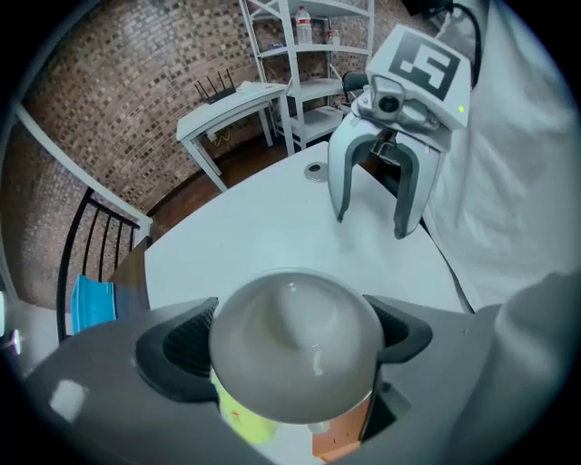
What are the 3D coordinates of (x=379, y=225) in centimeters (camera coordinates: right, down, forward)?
(16.4, -0.8, 22.6)

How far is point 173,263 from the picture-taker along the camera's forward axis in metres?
0.26

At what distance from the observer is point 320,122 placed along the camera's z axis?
1.37 meters

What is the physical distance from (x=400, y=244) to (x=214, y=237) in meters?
0.36

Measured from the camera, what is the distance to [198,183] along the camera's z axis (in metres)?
1.52

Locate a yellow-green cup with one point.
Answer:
(239, 423)

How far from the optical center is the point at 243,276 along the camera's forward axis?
8.99 inches

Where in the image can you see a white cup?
(292, 349)

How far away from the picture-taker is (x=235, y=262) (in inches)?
9.49

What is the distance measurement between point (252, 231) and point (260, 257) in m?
0.06

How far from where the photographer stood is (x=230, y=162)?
1.53 m

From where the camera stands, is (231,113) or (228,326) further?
(231,113)

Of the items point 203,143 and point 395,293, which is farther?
point 203,143

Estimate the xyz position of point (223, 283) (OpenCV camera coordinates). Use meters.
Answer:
(-0.124, 0.099, 0.227)

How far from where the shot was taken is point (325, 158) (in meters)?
0.31

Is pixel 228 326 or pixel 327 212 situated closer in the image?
pixel 228 326

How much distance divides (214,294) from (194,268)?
7.7cm

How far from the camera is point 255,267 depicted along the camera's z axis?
9.14 inches

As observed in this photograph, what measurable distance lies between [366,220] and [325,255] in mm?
103
